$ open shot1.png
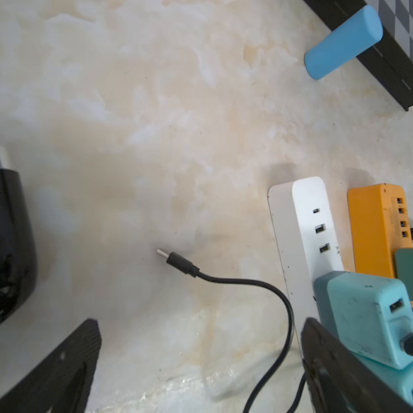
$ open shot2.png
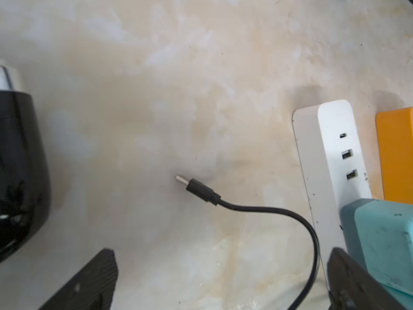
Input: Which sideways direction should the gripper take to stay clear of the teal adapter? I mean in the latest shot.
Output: left
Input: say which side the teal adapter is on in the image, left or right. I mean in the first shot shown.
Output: right
